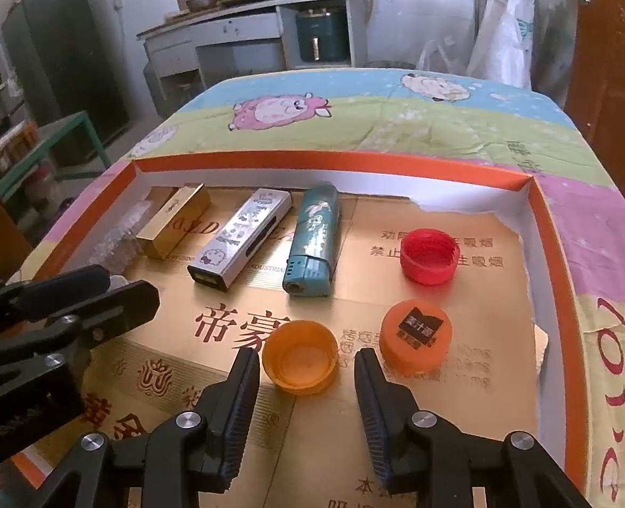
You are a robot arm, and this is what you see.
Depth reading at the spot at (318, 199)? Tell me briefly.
Roughly 19.7 cm from the viewpoint.

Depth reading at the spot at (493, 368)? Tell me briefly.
Roughly 12.0 cm from the viewpoint.

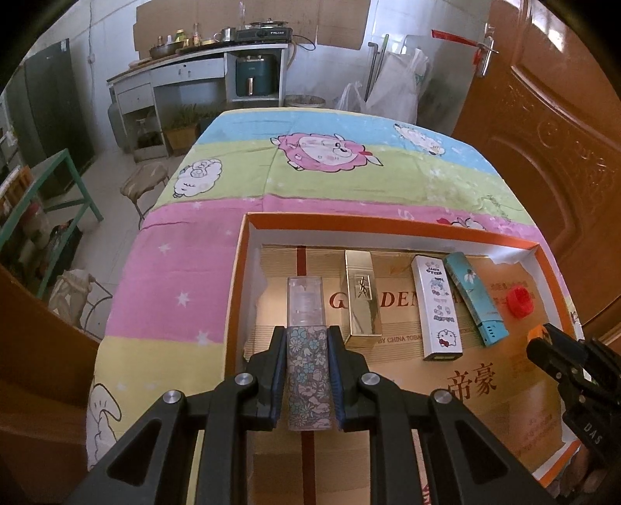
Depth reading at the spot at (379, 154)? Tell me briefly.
Roughly 27.5 cm from the viewpoint.

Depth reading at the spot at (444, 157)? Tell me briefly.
Roughly 31.1 cm from the viewpoint.

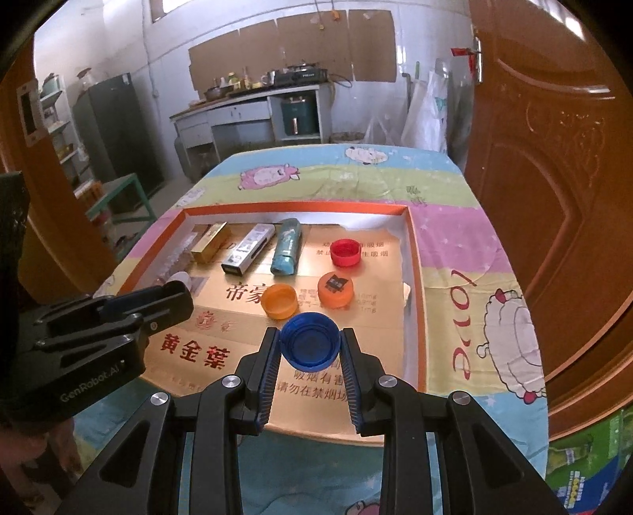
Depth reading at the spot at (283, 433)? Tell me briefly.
Roughly 13.3 cm from the viewpoint.

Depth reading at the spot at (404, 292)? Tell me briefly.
Roughly 20.1 cm from the viewpoint.

